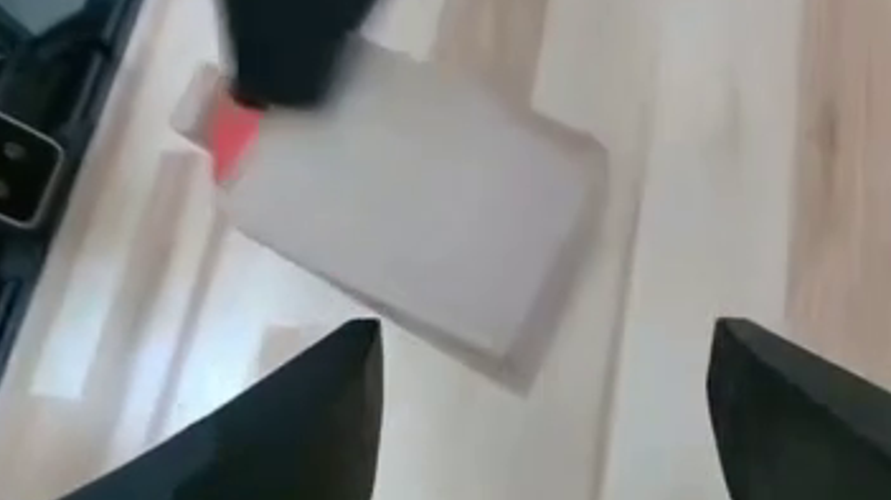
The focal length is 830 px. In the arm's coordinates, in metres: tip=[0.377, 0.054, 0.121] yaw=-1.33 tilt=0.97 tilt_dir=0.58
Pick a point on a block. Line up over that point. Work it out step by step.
Block: at (412, 224)
Spot straight below the gripper: (553, 356)
Gap right in the image ≈ -0.007 m
Gap up in the image ≈ 0.009 m
Image right, in the arm's axes = (cos(yaw), sin(yaw)) = (cos(-1.33), sin(-1.33)) = (0.238, -0.971)
Image up, in the arm's axes = (-sin(yaw), cos(yaw)) = (0.971, 0.238)
Move = gap right × image right + gap up × image up = -0.007 × (0.238, -0.971) + 0.009 × (0.971, 0.238) = (0.007, 0.009) m
New position = tip + move = (0.377, 0.054) + (0.007, 0.009) = (0.384, 0.063) m
Distance to move = √(0.007² + 0.009²) = 0.011 m
Already lined up (within 0.02 m)? 0.011 < 0.02, so yes
